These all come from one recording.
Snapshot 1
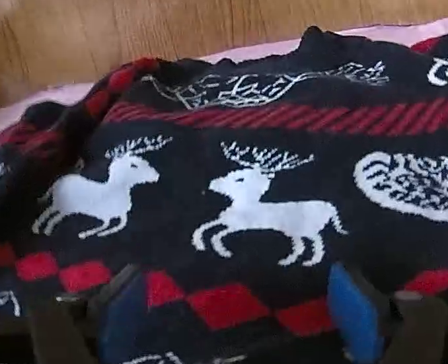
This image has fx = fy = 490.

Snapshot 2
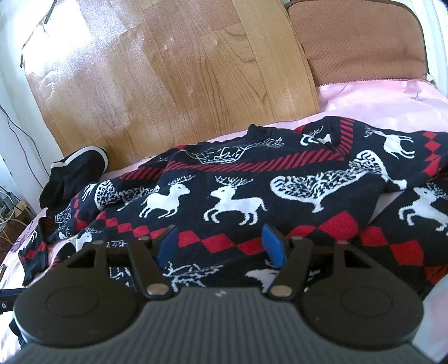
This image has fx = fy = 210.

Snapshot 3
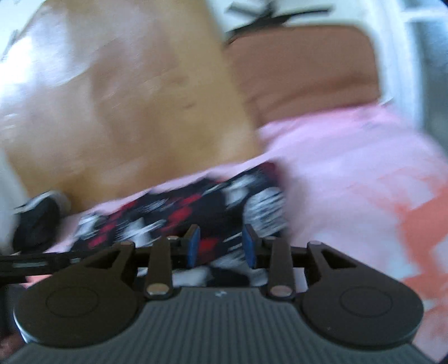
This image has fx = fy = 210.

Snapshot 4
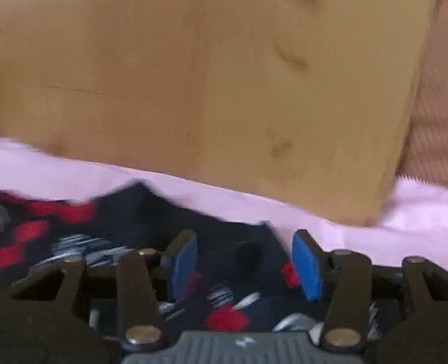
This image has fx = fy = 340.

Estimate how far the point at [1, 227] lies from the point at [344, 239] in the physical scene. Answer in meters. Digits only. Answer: 0.264
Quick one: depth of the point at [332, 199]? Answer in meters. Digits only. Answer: 0.250
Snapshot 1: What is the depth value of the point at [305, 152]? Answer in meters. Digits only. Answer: 0.195
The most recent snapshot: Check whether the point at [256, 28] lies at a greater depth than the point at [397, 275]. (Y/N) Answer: Y
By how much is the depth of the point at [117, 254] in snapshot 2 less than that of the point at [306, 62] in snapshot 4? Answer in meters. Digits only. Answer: 0.118
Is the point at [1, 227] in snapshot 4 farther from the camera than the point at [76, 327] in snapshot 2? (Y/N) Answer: Y
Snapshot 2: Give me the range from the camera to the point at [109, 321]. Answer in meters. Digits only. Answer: 0.042
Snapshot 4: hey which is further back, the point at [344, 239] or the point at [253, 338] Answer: point at [344, 239]
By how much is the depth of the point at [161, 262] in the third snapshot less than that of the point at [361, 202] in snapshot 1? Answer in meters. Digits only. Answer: 0.090
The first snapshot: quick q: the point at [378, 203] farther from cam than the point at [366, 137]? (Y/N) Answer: N
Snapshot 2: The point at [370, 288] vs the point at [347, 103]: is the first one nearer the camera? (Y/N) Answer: Y
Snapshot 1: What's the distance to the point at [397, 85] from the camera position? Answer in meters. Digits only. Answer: 0.206
